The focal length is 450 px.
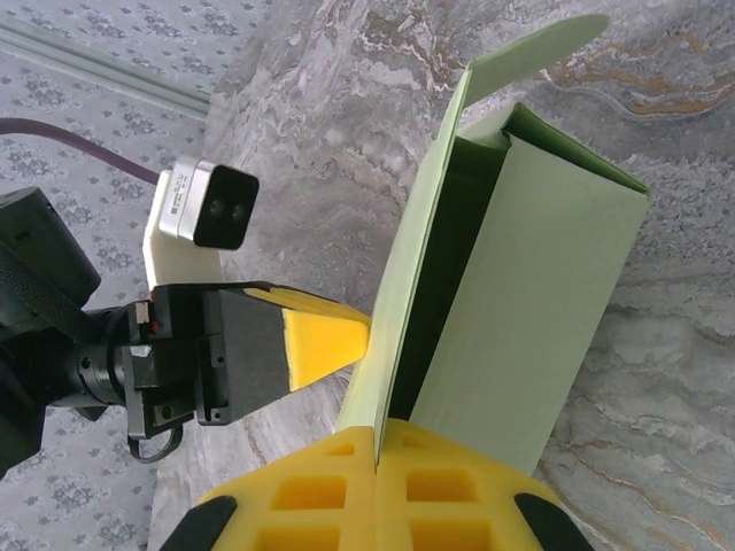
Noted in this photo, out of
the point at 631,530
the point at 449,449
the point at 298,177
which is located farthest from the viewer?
the point at 298,177

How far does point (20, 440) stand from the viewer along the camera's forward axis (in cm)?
22.7

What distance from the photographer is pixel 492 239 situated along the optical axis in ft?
0.37

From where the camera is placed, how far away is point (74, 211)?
67.6cm

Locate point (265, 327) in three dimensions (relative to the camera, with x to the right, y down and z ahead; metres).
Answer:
(-0.044, 0.022, 0.193)

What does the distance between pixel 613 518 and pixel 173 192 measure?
8.65 inches

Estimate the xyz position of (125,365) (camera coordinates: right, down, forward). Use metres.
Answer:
(-0.106, 0.039, 0.194)

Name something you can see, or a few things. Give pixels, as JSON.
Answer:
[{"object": "paper box", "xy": [540, 299]}]

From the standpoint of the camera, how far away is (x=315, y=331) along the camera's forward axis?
19.1 centimetres

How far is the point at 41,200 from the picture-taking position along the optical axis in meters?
0.22

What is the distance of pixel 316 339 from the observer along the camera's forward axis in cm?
19.1

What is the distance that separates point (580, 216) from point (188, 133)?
2.674ft

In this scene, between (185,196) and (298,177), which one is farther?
(298,177)

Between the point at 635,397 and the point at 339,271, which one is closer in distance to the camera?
the point at 635,397

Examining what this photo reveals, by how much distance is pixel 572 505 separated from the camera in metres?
0.16

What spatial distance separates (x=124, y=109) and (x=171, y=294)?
68.6 cm

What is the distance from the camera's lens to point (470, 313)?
0.12m

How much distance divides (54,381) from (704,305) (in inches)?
11.67
